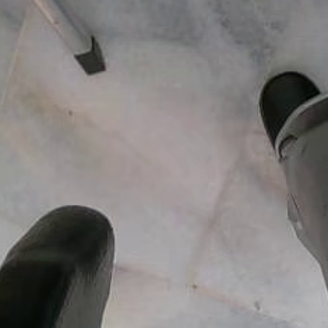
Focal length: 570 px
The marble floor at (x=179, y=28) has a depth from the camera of 0.623 metres.
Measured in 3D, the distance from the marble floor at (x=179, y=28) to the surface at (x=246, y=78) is 0.091 metres.
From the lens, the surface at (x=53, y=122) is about 0.663 metres away.
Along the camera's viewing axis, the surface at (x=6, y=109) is 0.669 metres out.
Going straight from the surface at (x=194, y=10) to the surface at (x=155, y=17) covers 0.043 metres.
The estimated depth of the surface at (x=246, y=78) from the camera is 0.621 metres.
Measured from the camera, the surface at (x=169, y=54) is 0.629 metres away.
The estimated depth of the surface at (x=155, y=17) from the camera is 0.624 metres.
